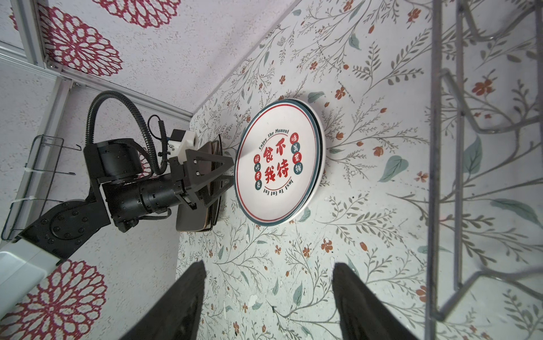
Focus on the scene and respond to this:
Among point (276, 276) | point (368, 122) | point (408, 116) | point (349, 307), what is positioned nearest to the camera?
point (349, 307)

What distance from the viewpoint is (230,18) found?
0.46 m

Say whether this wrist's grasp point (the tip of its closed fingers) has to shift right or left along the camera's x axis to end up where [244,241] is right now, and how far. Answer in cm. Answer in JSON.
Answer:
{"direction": "left", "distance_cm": 5.1}

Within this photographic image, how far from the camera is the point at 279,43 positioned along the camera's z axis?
409mm

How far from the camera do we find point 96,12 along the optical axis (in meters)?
0.44

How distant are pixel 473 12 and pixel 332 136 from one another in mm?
172

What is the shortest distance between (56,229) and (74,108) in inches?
20.57

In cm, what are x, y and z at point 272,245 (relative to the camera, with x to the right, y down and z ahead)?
(0.5, 12.7, 32.6)

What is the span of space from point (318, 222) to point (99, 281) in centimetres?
65.8

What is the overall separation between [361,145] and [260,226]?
220 mm

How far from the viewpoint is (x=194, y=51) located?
1.765 ft

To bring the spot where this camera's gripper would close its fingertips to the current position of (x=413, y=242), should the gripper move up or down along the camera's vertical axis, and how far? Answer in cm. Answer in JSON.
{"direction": "down", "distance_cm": 2.1}

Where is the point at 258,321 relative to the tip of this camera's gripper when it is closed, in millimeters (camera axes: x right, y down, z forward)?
(-17, 194, 224)

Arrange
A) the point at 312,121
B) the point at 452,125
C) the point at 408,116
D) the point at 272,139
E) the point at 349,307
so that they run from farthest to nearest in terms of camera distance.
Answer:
the point at 272,139
the point at 312,121
the point at 408,116
the point at 452,125
the point at 349,307

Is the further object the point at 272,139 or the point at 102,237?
the point at 102,237

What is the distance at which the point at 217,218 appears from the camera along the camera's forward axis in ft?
1.44

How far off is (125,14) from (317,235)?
0.61m

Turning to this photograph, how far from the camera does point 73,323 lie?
492 mm

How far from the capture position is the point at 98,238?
553mm

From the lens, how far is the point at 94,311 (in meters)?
0.52

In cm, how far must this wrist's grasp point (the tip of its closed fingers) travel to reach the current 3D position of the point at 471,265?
18.2

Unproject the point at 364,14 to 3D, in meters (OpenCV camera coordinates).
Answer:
(0.134, -0.201, 0.269)

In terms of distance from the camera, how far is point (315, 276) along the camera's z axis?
0.26 metres

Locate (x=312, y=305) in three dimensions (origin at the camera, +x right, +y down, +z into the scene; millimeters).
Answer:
(56, 174, 254)

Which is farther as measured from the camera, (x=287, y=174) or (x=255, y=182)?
(x=255, y=182)

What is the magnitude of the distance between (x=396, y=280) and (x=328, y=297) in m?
0.09
